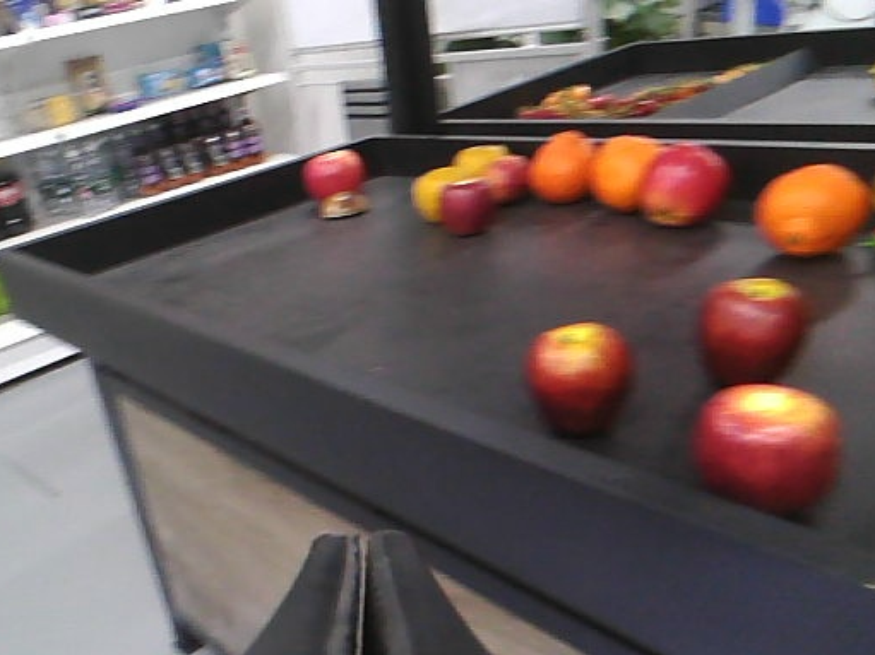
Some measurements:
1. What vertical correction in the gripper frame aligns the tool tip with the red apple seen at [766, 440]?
0.130 metres down
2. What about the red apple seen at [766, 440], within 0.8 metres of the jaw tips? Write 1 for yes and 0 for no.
1
